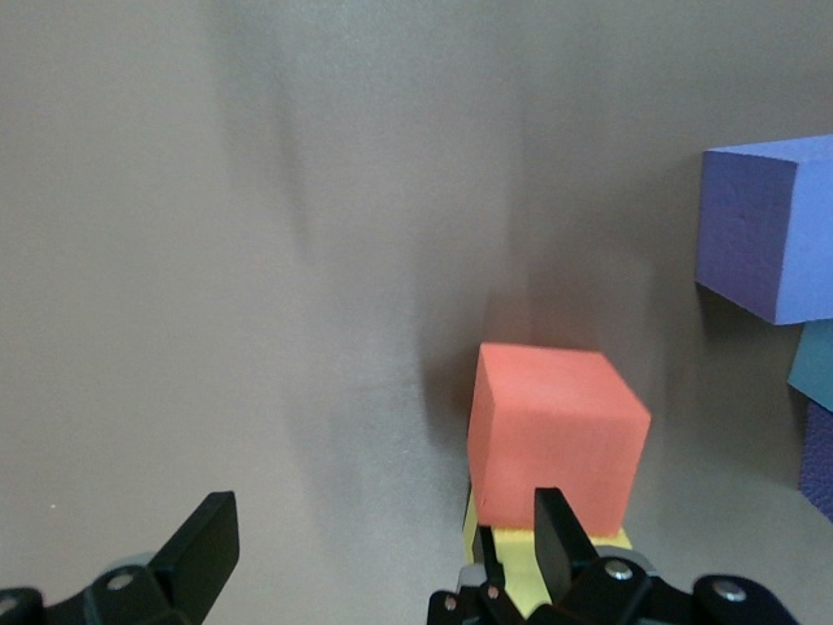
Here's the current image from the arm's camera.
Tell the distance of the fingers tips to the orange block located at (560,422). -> 6.8 centimeters
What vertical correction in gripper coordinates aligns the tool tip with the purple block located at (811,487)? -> down by 4.6 centimeters
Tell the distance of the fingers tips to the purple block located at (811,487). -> 25.0 centimeters
